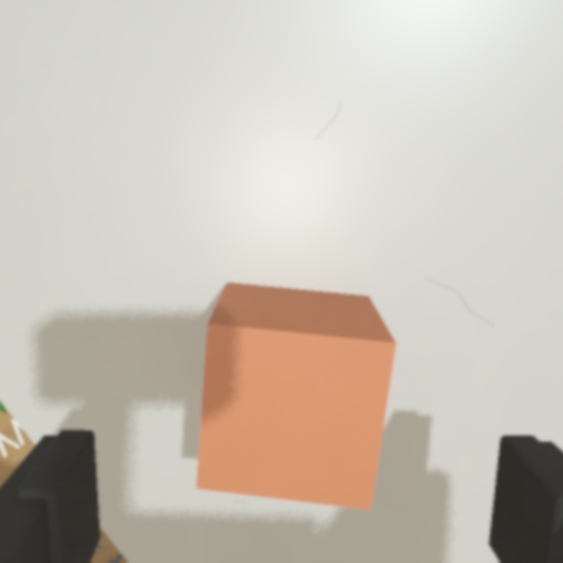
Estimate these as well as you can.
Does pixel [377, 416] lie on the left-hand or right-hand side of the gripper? right
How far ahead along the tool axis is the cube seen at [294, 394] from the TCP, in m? 0.011 m
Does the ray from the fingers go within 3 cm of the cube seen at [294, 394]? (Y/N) Y
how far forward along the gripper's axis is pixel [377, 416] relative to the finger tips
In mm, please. 10 mm
